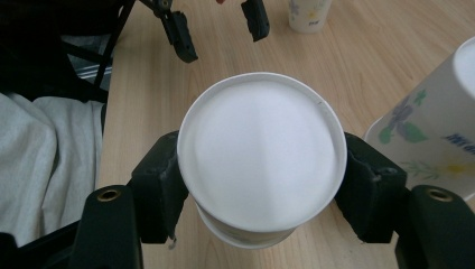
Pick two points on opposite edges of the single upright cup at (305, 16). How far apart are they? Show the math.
True size ≈ 5.4 cm
Edges: (288, 16), (326, 16)
Size in the image = 326 - 288 = 38 px
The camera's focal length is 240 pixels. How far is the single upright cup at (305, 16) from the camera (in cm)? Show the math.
Depth = focal length × true size / size in the image = 240 × 5.4 / 38 = 34.1 cm
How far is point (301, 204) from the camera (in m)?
0.07
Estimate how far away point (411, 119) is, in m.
0.13
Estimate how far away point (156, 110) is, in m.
0.33
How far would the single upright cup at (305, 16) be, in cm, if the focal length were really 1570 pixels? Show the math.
Depth = focal length × true size / size in the image = 1570 × 5.4 / 38 = 223.1 cm
